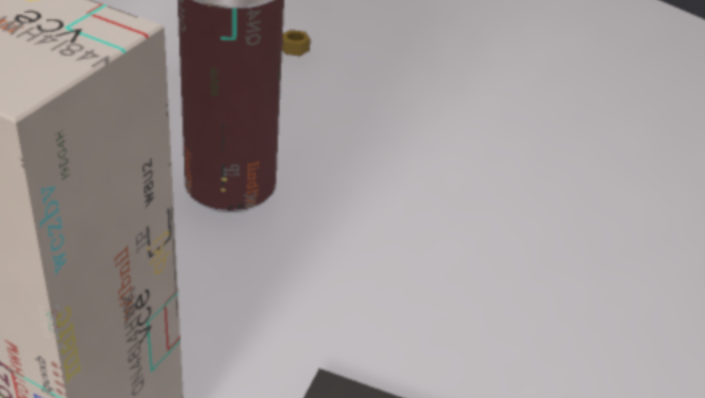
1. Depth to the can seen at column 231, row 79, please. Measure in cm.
The image puts the can seen at column 231, row 79 at a depth of 45.1 centimetres.
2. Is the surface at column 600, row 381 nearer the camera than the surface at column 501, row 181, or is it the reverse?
In this photo, of the surface at column 600, row 381 and the surface at column 501, row 181, the one closer to the camera is the surface at column 600, row 381.
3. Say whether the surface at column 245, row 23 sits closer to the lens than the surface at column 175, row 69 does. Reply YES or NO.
YES.
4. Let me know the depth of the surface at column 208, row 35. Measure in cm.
The surface at column 208, row 35 sits 43.7 centimetres from the camera.
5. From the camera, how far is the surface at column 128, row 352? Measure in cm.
The camera sees the surface at column 128, row 352 at a depth of 32.0 centimetres.
